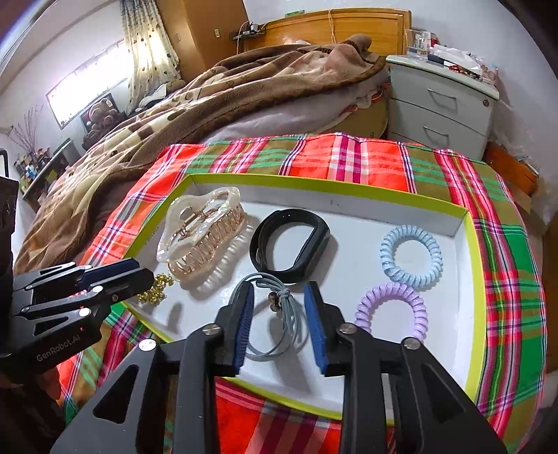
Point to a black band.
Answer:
(290, 240)

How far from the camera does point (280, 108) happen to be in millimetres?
450

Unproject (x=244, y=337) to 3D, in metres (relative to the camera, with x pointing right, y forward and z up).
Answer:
(-0.015, 0.087, -0.046)

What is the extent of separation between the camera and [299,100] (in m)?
0.46

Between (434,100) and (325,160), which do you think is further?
(434,100)

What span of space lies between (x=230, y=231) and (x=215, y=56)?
1.94m

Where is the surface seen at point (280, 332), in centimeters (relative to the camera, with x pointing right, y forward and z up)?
(0.2, 13.1, -6.4)

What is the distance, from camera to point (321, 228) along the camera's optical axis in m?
0.15

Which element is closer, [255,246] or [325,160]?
[255,246]

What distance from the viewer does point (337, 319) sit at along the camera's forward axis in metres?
0.09

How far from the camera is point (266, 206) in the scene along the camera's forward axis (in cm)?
20.3

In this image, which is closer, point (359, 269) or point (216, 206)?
point (359, 269)

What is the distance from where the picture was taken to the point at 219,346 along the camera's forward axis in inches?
2.85

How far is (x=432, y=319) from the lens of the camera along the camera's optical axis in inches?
4.32

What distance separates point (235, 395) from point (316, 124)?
57.6 cm

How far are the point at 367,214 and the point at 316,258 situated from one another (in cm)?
6.2

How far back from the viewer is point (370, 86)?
1.858ft

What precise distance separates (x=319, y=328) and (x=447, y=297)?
11.1cm
